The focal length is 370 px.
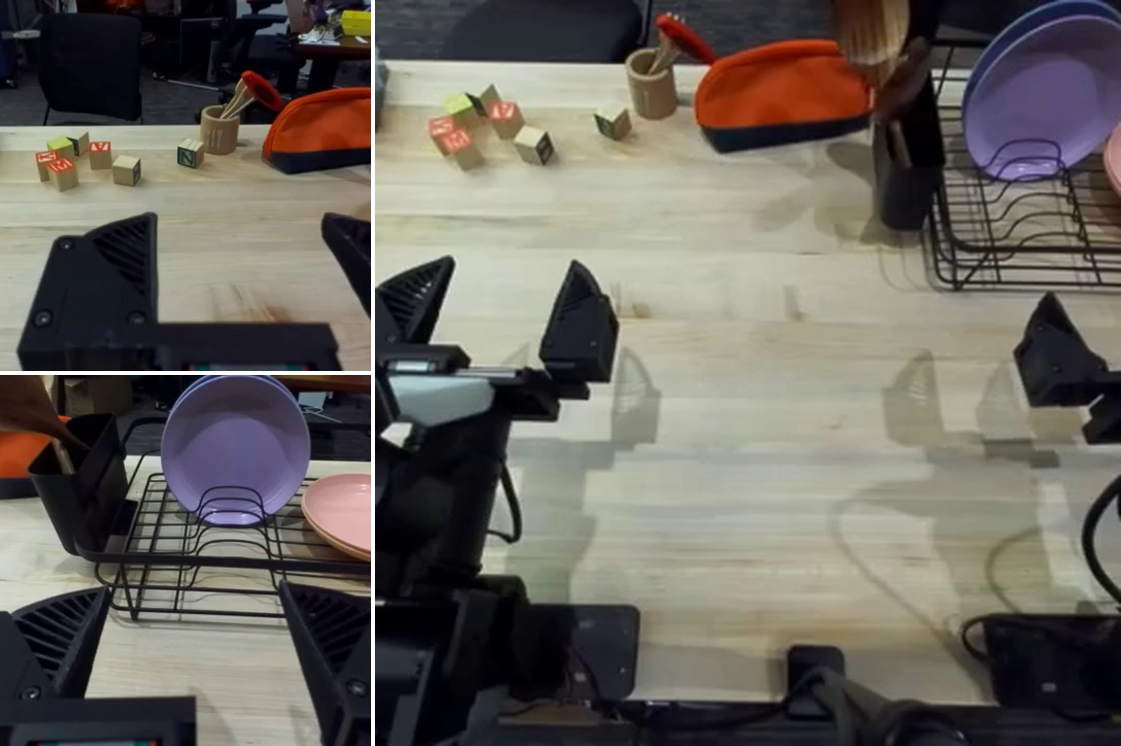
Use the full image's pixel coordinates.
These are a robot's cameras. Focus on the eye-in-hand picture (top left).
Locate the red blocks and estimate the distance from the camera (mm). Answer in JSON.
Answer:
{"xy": [54, 163], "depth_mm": 496}

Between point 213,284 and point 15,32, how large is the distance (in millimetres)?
3571

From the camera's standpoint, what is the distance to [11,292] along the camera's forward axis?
0.355m

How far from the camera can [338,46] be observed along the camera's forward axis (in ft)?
4.925

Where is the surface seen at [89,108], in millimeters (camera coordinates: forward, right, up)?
(1619, -423, 336)

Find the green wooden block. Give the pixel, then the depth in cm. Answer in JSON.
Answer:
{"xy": [190, 154], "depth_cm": 54.4}

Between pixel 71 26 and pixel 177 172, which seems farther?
pixel 71 26

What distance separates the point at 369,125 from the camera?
1.849ft

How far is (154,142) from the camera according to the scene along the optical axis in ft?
2.025

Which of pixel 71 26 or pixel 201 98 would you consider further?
pixel 201 98

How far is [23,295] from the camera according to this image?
35.2cm

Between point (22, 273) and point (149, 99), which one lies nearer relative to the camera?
point (22, 273)

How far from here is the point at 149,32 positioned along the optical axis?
3291 mm

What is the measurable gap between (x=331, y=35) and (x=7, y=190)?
5.087 feet

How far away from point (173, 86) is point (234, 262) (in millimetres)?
3042

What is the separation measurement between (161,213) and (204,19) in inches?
117.30

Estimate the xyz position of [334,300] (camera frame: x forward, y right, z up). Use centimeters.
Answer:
(36.8, 14.1, -11.0)

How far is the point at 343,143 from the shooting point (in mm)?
552

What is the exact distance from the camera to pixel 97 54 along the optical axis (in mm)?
1487
